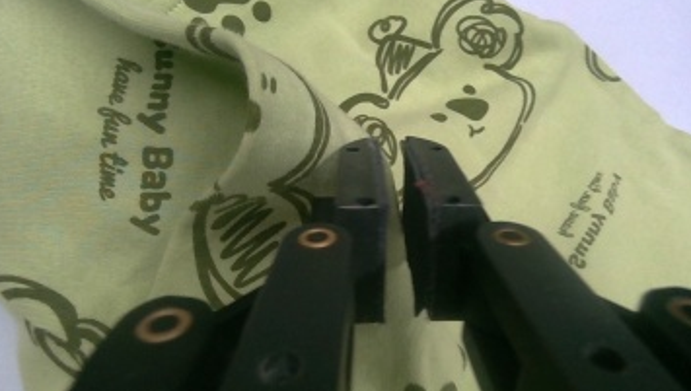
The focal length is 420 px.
Pixel column 503, row 142 from pixel column 168, row 82, distance?
A. 19 cm
B. 12 cm
B

please estimate depth for pixel column 505, row 216
A. 15 cm
B. 9 cm
A

Give me the difference in range between pixel column 688, row 88 and pixel column 503, row 142, the first being farther.
A. 2 cm
B. 7 cm
C. 3 cm
D. 5 cm
D

Compute the depth of pixel column 234, row 312 in camera coordinates.
A. 7 cm
B. 4 cm
A

